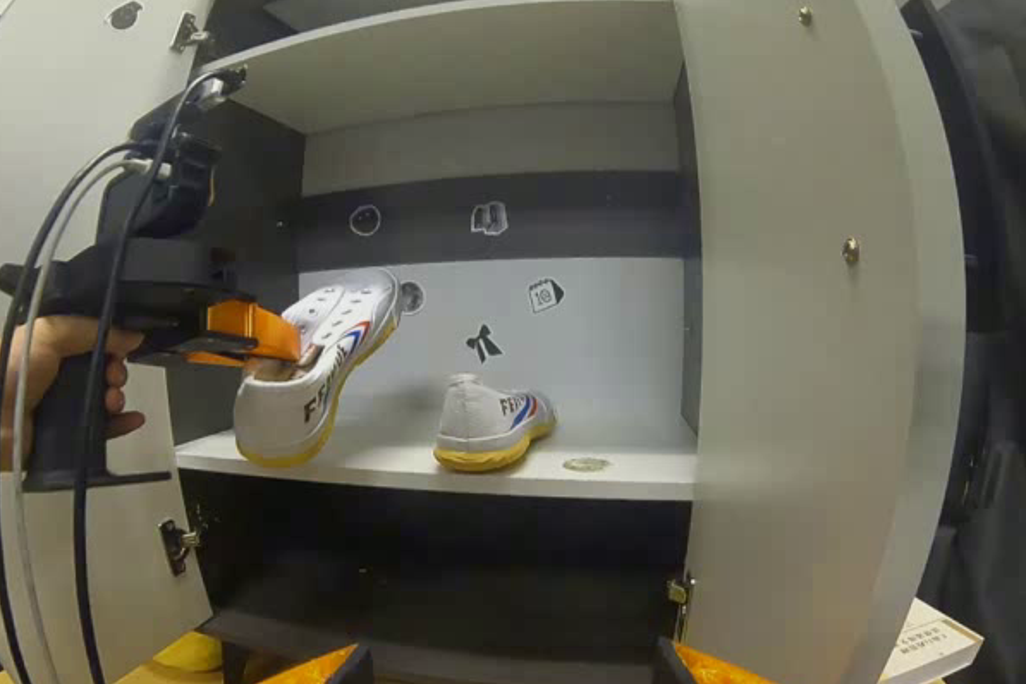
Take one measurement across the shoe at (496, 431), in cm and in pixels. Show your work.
Real span ≈ 7.0 cm
Opposite edges: (442, 416), (531, 442)
Apparent span = sqrt((531 - 442)^2 + (442 - 416)^2) = 93 px
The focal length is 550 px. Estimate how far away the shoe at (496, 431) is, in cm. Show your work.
Distance from the camera = focal length * real span / apparent span = 550 * 7.0 / 93 = 41.4 cm
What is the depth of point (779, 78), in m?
0.152
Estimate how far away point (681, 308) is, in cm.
60.1
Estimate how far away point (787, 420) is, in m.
0.194
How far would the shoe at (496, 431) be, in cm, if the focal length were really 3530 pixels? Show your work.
Distance from the camera = focal length * real span / apparent span = 3530 * 7.0 / 93 = 265.7 cm
